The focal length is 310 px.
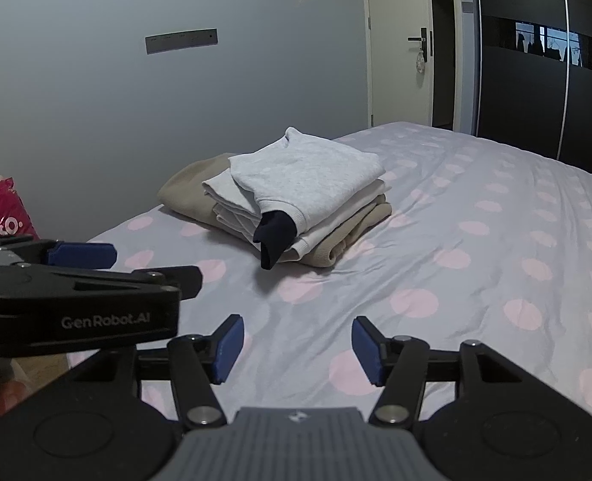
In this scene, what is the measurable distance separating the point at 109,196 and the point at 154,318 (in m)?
1.630

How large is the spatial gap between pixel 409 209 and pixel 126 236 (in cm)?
69.9

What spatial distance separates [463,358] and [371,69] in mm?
2935

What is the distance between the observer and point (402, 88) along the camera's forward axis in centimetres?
225.0

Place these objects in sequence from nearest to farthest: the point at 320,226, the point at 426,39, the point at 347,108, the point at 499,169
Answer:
the point at 320,226, the point at 499,169, the point at 426,39, the point at 347,108

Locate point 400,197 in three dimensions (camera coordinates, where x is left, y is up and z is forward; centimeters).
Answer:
(-26.9, 11.0, 78.4)

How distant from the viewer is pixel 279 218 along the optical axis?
49.1 cm

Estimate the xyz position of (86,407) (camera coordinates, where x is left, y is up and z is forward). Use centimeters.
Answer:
(4.6, -3.6, 5.1)

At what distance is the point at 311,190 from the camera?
0.539 m

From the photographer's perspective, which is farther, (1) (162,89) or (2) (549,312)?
(1) (162,89)

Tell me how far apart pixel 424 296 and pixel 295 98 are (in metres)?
1.953

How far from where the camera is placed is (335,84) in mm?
2297

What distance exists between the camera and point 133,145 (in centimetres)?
144.0

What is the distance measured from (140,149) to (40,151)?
544 millimetres

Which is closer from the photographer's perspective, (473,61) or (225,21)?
(225,21)

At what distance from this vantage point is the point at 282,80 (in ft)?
6.402

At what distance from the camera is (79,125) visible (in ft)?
3.927

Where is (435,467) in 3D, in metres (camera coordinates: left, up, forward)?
(-0.024, -0.039, 0.040)

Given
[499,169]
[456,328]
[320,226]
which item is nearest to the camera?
[456,328]

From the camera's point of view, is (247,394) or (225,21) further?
(225,21)

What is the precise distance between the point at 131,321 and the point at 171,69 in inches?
68.37

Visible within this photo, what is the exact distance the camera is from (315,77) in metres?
2.130

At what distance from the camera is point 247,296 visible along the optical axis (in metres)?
0.502
